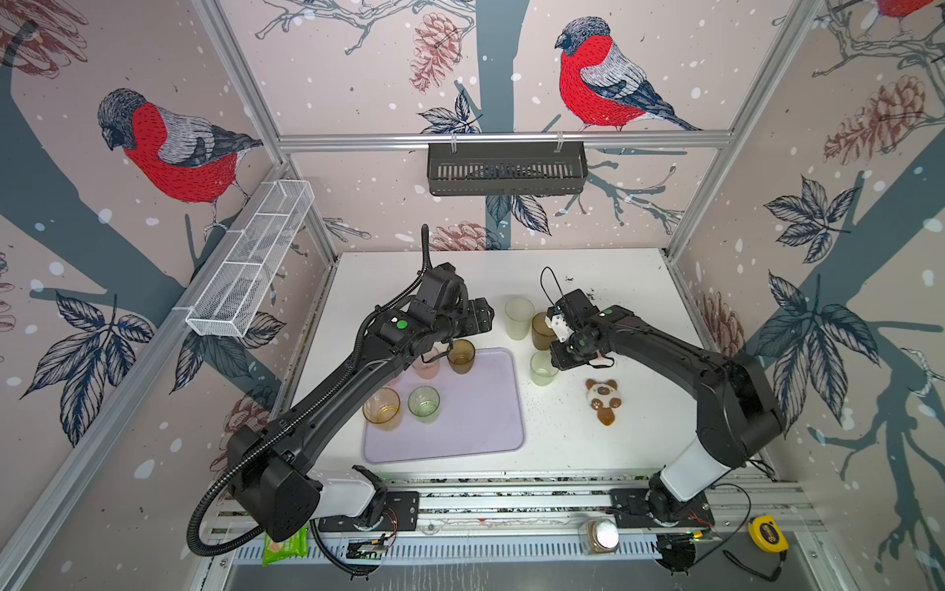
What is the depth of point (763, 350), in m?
0.859
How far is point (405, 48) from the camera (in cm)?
80.8
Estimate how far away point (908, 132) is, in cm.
54.8
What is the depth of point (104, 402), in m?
0.534
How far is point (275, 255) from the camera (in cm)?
79.8
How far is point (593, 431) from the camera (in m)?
0.858
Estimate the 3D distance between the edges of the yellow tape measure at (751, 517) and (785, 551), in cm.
6.9
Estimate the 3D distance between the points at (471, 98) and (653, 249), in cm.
78.6
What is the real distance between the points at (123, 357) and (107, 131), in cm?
35.1
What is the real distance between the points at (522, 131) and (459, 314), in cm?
56.6
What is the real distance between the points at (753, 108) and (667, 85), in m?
0.215
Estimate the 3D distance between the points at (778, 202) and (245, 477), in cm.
109.6
